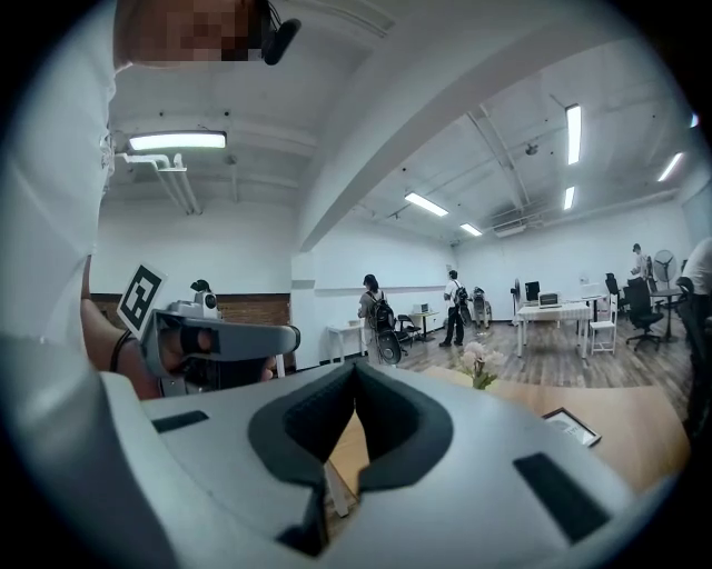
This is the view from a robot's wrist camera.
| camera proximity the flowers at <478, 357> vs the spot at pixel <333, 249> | flowers at <478, 357> |
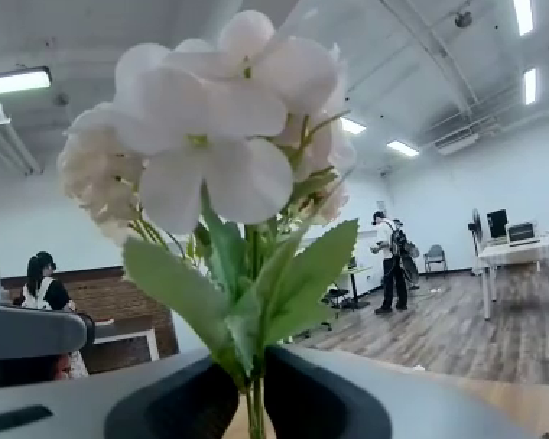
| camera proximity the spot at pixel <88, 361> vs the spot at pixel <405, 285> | spot at pixel <88, 361> |
